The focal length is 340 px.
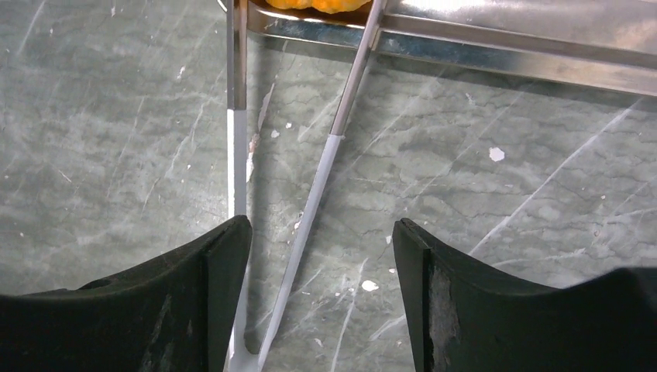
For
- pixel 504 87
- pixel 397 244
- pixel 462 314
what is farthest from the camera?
pixel 504 87

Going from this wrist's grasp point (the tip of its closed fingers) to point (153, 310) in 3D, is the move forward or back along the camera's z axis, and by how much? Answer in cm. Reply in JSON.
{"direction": "back", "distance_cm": 7.8}

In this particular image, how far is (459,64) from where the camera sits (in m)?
0.16

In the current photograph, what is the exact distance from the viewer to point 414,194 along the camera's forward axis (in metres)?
0.17

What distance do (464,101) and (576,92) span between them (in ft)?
0.17

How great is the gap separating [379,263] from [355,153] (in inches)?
2.38

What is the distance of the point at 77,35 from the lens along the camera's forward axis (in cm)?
17.7

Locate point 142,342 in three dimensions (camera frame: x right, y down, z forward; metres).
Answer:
(-0.039, 0.032, 0.067)

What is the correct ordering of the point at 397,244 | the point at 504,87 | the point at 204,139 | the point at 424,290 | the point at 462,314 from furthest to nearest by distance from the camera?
1. the point at 204,139
2. the point at 504,87
3. the point at 397,244
4. the point at 424,290
5. the point at 462,314

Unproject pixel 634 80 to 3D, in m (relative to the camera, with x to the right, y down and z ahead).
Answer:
(0.131, -0.045, 0.145)

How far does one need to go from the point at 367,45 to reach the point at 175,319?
136mm

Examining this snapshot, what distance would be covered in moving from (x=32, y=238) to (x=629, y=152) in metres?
0.33

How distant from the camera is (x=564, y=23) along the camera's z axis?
5.86 inches

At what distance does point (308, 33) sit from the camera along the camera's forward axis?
16.0 cm

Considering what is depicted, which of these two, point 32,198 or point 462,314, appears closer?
point 462,314

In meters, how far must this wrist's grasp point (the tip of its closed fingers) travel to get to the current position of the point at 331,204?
0.03

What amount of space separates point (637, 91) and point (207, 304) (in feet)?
0.62

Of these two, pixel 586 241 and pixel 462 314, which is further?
pixel 586 241

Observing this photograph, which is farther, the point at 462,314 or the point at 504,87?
the point at 504,87

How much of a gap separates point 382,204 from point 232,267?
0.08m

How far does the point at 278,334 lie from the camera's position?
0.644 ft

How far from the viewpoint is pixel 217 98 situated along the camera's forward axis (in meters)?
0.17

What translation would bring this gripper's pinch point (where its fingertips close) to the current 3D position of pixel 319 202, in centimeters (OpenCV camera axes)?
(-0.2, -0.9, 3.0)

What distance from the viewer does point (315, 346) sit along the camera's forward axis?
195mm

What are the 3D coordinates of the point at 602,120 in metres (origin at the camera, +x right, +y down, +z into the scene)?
(0.125, -0.030, 0.155)

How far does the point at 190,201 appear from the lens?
0.615ft

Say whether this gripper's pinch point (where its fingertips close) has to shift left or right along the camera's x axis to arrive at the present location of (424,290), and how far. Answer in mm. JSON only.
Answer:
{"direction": "right", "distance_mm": 32}
